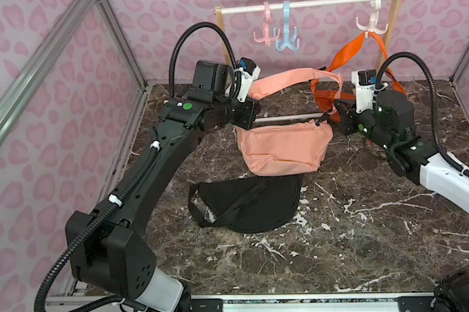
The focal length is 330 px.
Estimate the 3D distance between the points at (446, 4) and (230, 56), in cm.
74.8
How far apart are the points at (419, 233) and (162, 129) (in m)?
0.718
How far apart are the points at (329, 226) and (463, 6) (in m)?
0.794
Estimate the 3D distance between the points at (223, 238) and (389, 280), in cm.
42.8
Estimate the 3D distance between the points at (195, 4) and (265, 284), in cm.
82.2
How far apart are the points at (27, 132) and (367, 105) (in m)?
0.759
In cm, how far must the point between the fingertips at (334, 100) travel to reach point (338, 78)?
6.6
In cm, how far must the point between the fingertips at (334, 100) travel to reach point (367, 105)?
10.0
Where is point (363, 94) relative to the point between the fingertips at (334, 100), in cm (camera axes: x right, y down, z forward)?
4.5, -1.1, -10.3
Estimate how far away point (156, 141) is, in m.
0.515
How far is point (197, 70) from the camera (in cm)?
60.9
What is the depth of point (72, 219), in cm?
42.8
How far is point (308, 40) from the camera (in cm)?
113.9
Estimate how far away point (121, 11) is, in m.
1.041
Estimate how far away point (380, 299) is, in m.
0.783
